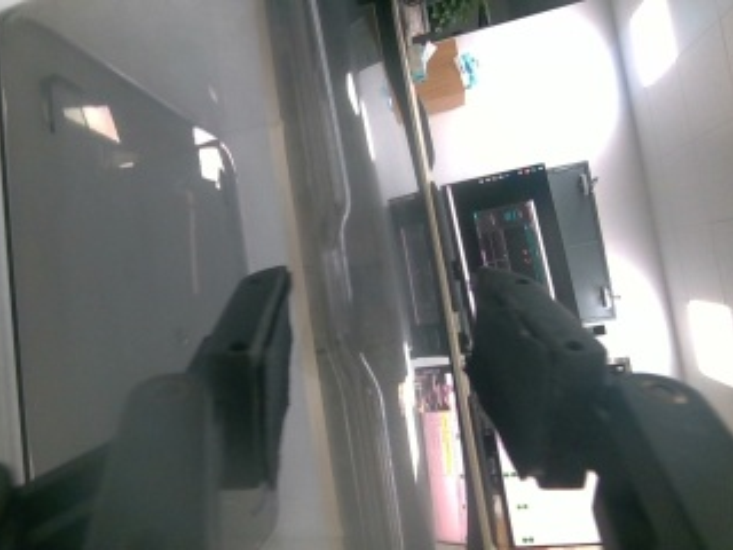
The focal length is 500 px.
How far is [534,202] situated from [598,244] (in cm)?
233.7

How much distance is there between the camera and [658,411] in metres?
0.064

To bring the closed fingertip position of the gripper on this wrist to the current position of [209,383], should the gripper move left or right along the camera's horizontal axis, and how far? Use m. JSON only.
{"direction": "left", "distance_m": 0.025}

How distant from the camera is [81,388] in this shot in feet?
0.497

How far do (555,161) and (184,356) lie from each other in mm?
4203

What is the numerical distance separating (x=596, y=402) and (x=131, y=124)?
20.6 centimetres

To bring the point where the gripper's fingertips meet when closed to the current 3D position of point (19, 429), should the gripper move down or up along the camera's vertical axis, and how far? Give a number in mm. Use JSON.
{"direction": "down", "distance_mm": 36}

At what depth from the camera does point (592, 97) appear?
3.988m

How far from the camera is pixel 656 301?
388.4cm

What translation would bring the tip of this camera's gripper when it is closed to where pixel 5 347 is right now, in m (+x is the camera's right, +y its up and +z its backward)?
(-0.102, -0.014, -0.019)

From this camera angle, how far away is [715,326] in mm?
3450

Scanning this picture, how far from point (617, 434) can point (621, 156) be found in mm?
4429

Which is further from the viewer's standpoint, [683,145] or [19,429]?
[683,145]

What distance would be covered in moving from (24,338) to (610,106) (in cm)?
451.5

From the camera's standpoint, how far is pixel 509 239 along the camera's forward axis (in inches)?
68.52

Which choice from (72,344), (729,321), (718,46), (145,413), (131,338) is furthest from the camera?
(729,321)

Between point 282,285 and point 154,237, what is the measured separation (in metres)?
0.135

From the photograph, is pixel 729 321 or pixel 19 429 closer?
pixel 19 429

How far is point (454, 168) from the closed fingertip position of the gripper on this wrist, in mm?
4191

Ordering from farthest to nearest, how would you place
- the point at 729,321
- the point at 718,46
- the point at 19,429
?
the point at 729,321, the point at 718,46, the point at 19,429

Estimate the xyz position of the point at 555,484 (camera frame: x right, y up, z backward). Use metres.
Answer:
(0.029, -0.032, -0.077)

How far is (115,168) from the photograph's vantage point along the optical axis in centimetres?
19.1

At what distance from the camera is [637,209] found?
3.912 meters

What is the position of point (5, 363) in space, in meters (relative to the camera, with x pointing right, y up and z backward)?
(-0.099, -0.024, -0.130)

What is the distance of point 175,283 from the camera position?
0.220 m

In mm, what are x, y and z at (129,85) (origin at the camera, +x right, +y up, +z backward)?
(-104, 82, -210)

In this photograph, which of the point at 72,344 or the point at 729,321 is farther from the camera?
the point at 729,321
